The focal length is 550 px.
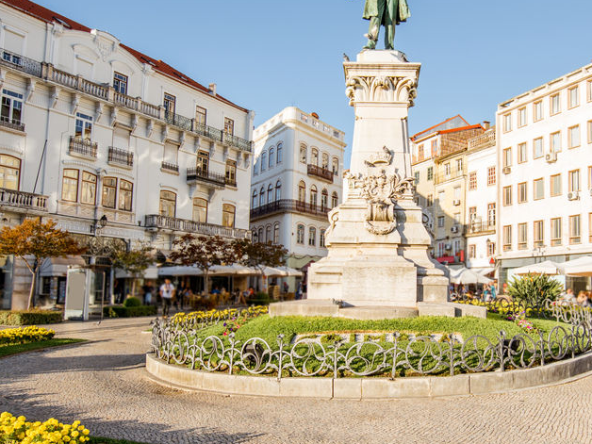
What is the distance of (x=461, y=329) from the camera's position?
33.4ft

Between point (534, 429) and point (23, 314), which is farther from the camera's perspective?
point (23, 314)

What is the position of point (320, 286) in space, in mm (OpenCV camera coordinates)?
(729, 1598, 13585)

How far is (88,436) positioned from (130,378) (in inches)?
196

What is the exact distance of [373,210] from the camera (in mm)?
14007

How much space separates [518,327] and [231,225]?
34266mm

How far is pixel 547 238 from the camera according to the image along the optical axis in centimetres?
3521

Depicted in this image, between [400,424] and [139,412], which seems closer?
[400,424]

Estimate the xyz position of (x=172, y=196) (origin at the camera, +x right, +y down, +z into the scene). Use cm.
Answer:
(-801, -165, 4000)

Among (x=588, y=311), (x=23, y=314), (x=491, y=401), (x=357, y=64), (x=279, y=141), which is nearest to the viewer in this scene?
(x=491, y=401)

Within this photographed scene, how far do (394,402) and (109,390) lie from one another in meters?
4.68

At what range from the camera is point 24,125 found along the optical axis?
3280 centimetres

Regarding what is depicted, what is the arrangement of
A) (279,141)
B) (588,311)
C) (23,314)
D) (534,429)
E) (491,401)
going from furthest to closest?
(279,141)
(23,314)
(588,311)
(491,401)
(534,429)

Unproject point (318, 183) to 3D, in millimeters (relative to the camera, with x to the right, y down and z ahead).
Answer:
(2528, -3503, 51747)

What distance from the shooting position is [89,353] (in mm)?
14391

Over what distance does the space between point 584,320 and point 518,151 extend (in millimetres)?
29596

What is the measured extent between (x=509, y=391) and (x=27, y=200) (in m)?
28.8

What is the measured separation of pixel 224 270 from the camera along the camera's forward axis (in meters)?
31.5

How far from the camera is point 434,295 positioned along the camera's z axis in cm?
1295

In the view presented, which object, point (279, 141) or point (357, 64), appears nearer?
point (357, 64)

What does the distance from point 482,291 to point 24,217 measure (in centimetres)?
3005

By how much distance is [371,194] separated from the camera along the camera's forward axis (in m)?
14.2

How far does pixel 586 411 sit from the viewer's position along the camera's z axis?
684 cm
